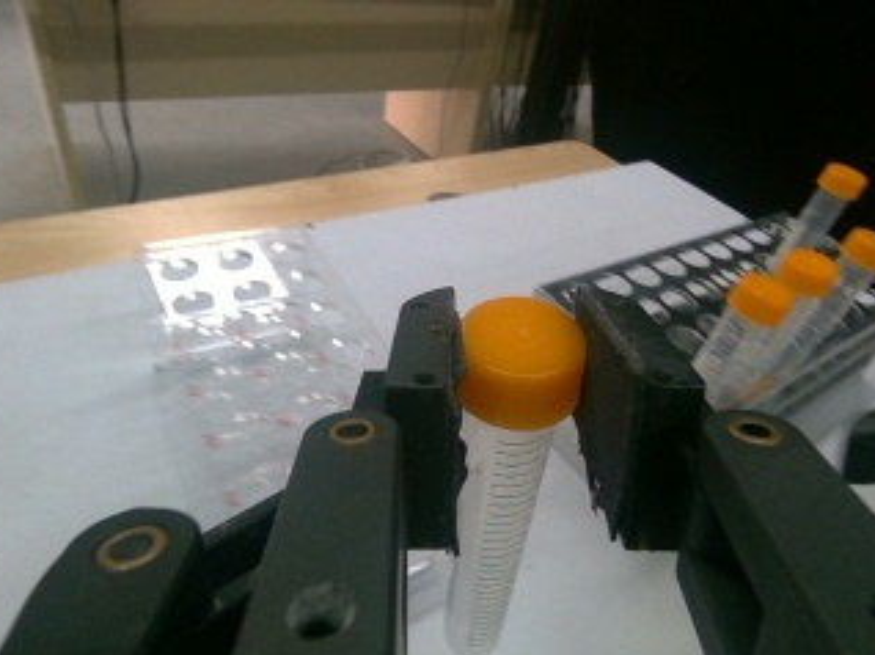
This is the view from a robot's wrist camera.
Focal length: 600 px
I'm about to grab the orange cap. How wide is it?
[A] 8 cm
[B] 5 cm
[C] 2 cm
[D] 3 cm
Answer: C
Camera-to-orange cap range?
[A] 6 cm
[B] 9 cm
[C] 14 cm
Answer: B
